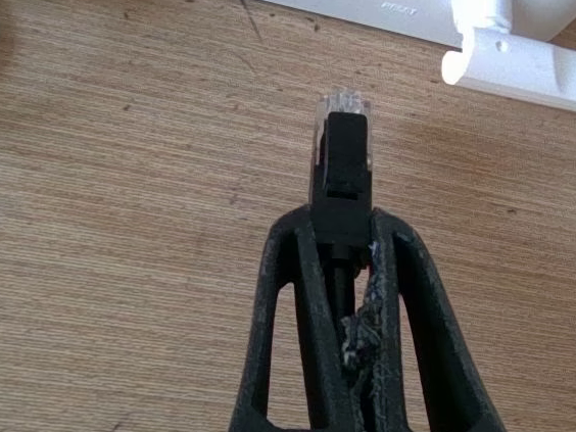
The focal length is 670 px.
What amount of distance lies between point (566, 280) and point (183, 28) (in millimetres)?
120

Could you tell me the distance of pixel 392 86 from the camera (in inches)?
7.19

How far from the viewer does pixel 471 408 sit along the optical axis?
8.5 cm

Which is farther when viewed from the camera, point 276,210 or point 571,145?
point 571,145

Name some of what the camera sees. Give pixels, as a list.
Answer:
- ethernet cable [342, 158]

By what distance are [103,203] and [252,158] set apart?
0.122 ft

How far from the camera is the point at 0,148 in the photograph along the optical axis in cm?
14.9

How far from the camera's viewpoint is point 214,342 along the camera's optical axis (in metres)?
0.146

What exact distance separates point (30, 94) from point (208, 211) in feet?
0.162

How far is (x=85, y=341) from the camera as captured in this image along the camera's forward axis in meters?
0.139

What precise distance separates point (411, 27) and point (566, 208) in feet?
0.217

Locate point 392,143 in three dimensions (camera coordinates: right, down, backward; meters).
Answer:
(0.028, -0.019, -0.177)

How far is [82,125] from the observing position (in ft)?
0.509

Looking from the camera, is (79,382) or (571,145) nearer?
(79,382)

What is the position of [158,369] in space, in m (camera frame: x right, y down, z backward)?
(-0.028, 0.033, -0.141)

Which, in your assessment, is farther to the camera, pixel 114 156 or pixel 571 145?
pixel 571 145

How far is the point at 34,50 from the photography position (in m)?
0.158

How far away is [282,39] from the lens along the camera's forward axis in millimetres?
177
